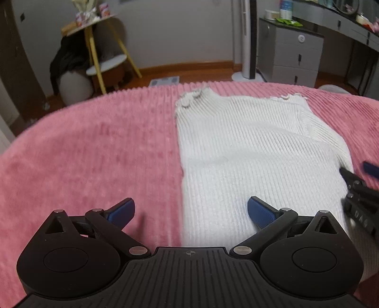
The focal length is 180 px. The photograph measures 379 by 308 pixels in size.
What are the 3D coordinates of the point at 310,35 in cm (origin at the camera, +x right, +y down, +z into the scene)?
(79.8, -80.7, 76.1)

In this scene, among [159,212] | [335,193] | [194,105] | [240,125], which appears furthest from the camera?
[194,105]

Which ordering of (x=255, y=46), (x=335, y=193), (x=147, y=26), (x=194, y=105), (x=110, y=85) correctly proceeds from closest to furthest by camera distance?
(x=335, y=193) → (x=194, y=105) → (x=255, y=46) → (x=147, y=26) → (x=110, y=85)

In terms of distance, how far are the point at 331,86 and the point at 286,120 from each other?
1684 millimetres

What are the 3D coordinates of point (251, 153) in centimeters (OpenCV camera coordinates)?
(6.2, -0.3, 17.3)

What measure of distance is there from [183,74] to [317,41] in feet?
3.794

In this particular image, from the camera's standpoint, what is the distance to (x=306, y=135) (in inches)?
7.00

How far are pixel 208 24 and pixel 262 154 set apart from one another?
151.2 centimetres

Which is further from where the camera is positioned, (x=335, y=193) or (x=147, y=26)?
(x=147, y=26)

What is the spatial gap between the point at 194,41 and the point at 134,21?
1.884 ft

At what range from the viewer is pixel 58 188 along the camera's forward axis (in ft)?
0.681

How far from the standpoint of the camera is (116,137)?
0.853 feet

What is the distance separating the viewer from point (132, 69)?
59.43 inches

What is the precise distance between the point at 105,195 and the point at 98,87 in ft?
5.294

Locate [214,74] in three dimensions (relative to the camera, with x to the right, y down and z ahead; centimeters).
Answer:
(21.1, -70.9, 140.8)

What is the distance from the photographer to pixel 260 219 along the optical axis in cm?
11.1

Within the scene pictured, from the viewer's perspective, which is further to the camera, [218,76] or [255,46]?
[218,76]

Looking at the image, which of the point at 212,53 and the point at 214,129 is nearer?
the point at 214,129

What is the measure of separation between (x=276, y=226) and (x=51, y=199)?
276 mm

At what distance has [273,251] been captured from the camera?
5.7 cm

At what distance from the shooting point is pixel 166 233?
0.167 m

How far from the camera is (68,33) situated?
0.832 meters

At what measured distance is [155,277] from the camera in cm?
4.7
